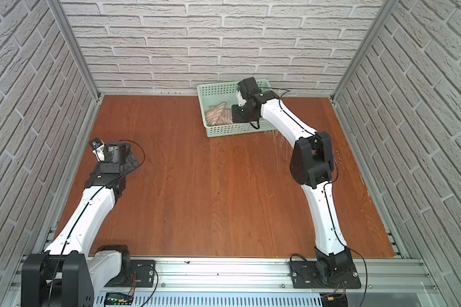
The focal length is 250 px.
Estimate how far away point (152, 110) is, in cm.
117.4
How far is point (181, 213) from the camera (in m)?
0.876
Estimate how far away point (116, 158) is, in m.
0.660
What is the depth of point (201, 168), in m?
0.983
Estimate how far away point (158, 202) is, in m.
0.902
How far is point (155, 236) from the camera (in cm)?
82.8
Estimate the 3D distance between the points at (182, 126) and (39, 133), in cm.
53.2
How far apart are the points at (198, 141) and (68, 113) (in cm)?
54.4
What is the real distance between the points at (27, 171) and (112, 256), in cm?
40.8
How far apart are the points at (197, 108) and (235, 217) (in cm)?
45.2
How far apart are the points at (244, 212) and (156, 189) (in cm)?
33.0
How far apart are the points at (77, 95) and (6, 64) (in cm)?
42.3
